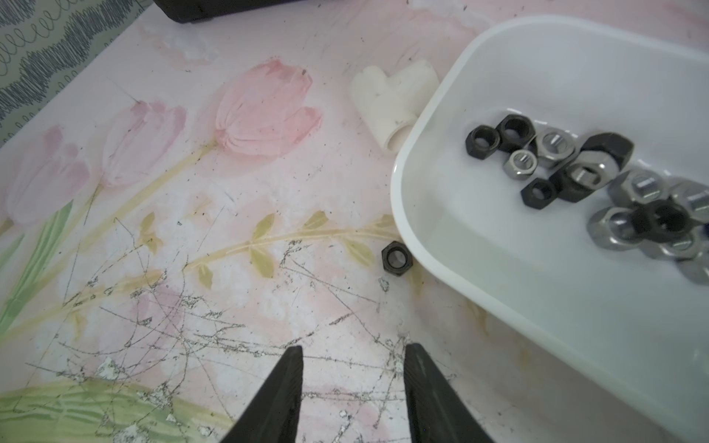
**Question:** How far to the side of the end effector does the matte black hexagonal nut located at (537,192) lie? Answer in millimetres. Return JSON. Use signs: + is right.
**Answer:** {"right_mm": 135}

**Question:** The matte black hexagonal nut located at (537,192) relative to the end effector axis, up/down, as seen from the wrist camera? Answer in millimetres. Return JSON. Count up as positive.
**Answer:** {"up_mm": 22}

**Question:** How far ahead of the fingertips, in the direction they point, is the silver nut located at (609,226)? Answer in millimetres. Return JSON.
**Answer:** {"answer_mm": 84}

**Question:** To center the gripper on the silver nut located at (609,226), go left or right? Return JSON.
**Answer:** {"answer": "right"}

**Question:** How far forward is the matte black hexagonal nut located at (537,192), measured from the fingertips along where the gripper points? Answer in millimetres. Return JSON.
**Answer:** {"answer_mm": 108}

